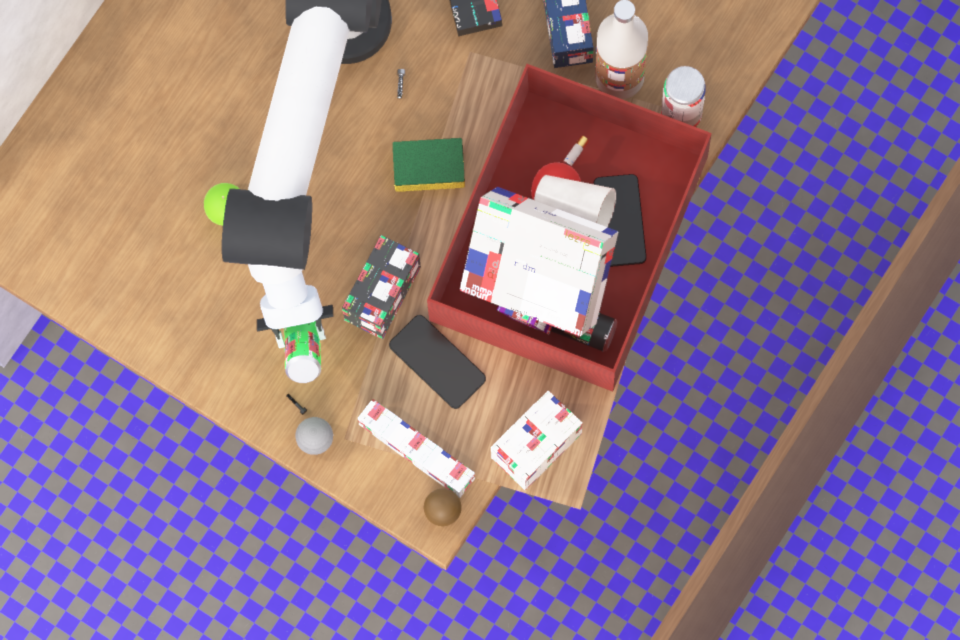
Operator: Estimate depth: the ball at 314,435.
Robot: 5.17 metres
Operator: What is the distance between the camera and the box at 538,261?
Robot: 5.10 metres
Operator: Determine the distance from the battery at 576,151 to the bottle at 621,52.
Robot: 0.19 metres
Operator: depth of the bottle at 621,52
Robot: 5.16 metres
Operator: So is the battery at 576,151 further from the camera than 10 metres, would you say?
Robot: Nope
